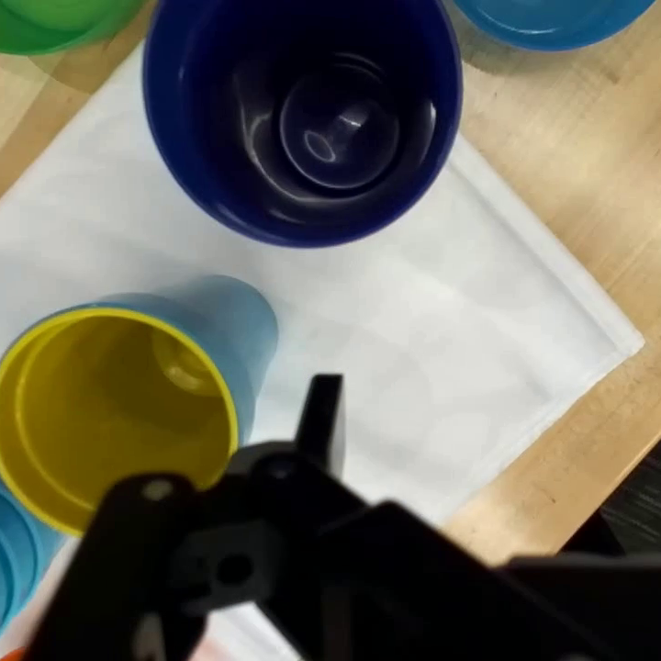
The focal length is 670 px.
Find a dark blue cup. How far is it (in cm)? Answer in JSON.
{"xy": [304, 90], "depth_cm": 32.7}
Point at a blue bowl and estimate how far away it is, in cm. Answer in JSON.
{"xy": [516, 26], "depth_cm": 35.0}
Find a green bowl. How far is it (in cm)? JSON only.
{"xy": [6, 26], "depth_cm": 33.1}
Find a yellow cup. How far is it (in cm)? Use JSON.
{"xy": [128, 377], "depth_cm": 31.6}
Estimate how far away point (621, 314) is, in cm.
38.2
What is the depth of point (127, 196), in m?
0.363
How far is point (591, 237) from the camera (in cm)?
37.6
